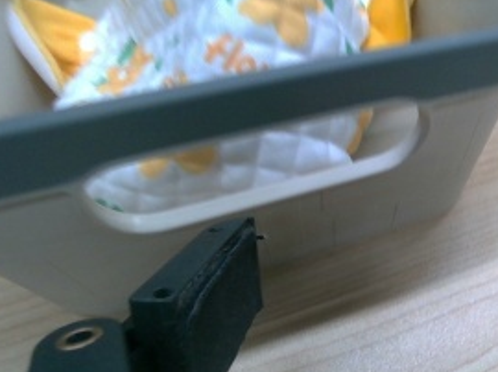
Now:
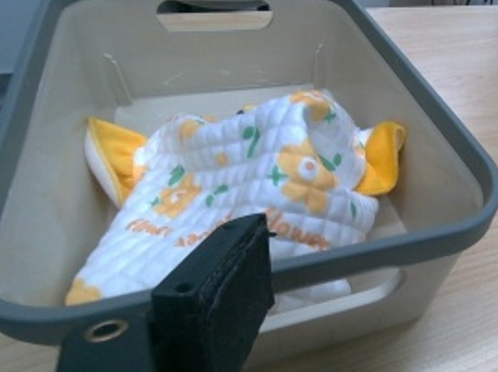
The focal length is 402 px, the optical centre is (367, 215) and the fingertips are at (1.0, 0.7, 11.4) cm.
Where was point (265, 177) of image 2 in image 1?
out of view
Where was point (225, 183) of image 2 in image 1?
[177, 35]
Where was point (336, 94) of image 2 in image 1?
out of view
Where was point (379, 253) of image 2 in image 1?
[386, 71]
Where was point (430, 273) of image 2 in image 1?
[464, 126]
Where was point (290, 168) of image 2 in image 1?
out of view
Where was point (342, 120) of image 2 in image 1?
out of view
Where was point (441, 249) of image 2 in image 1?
[482, 74]
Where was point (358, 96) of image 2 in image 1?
out of view
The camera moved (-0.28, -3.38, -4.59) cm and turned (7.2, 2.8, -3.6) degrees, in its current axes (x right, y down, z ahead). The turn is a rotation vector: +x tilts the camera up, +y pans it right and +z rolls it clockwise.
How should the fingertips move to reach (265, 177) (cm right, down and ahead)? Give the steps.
In image 1: out of view, so can't triangulate
Estimated depth ≈ 15.8 cm
Right of the camera = (x - centre x) × depth / focal length = (265 - 367) × 15.8 / 402 = -4.0 cm
Down from the camera = (y - centre y) × depth / focal length = (177 - 215) × 15.8 / 402 = -1.5 cm
From the fingertips = (right, down, depth) - fingertips = (-4.0, -1.5, 15.8) - (1.0, 0.7, 11.4) = (-5.0, -2.2, 4.4) cm
Between the fingers? no
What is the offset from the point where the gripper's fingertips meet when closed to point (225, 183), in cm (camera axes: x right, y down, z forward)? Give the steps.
In image 1: (177, 35)
Lens distortion: small
Without the rotation = (177, 35) rotated by (-7.2, -2.8, 3.6) degrees = (172, 78)
Disparity in y = 78 - 183 = -105 px
Pixels from centre = 78 - 215 = -137 px
Depth = (focal length × move down - pixels from centre × move ahead) / disparity = (402 × (-3.38) - (-137) × (-4.59)) / (-105) = (-1358.76 - 628.83) / (-105) = -1987.59 / (-105) = 18.9 cm
Right of the camera = (x - centre x) × depth / focal length = (225 - 367) × 18.9 / 402 = -6.7 cm
Down from the camera = (y - centre y) × depth / focal length = (183 - 215) × 18.9 / 402 = -1.5 cm
From the fingertips = (right, down, depth) - fingertips = (-6.7, -1.5, 18.9) - (1.0, 0.7, 11.4) = (-7.7, -2.2, 7.5) cm
Between the fingers? no
